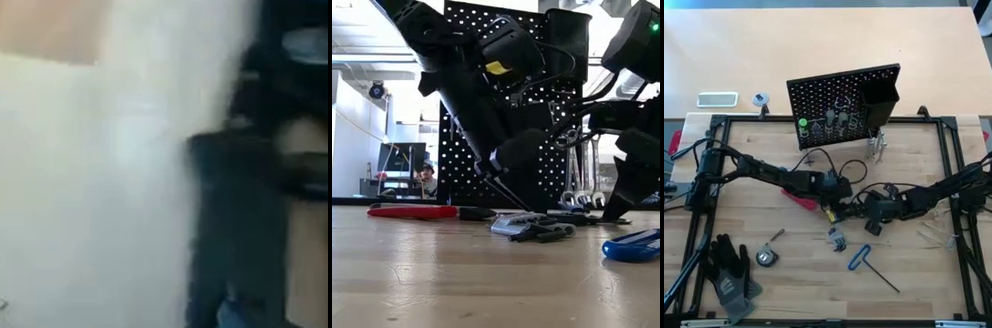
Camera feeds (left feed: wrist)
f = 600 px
Please report the distance between the lens and pixel <294, 41>. Roughly is fine. 5 in.
Depth of the black steel pliers at <321, 233> from the viewer? Roughly is fine. 5 in.
Calculate the distance from pixel <94, 107> to the black steel pliers at <321, 233>. Roughly is fine. 2 in.
